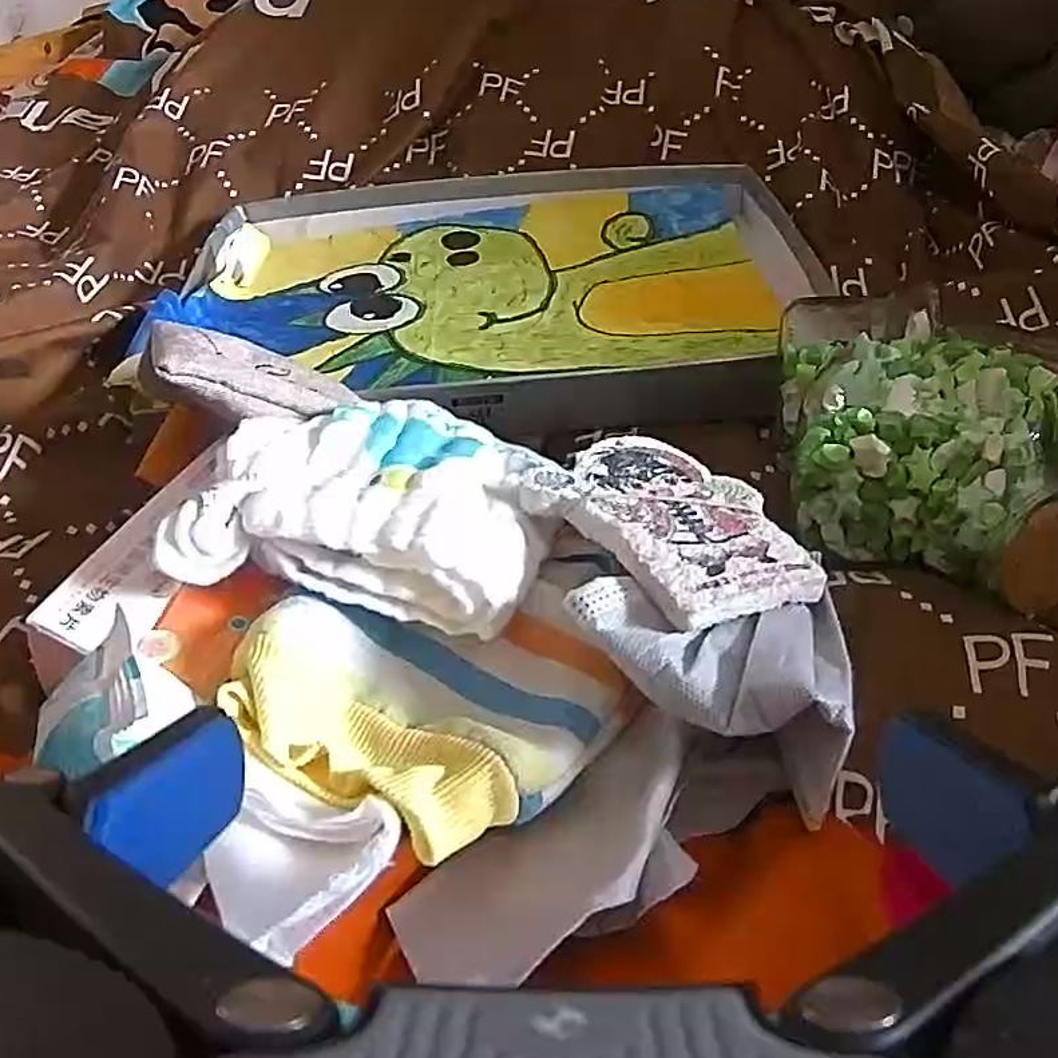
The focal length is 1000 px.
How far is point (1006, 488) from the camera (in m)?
0.345
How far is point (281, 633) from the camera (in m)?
0.298
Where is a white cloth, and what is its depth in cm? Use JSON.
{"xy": [399, 510], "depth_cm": 31.9}
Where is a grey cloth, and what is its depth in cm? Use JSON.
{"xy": [763, 673], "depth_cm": 26.2}
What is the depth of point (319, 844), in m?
0.241
